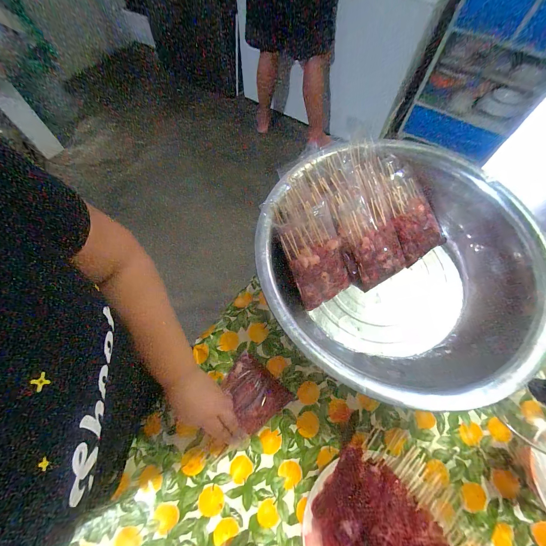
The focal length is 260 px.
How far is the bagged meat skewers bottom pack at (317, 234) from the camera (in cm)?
61.1
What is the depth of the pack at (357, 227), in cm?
64.0
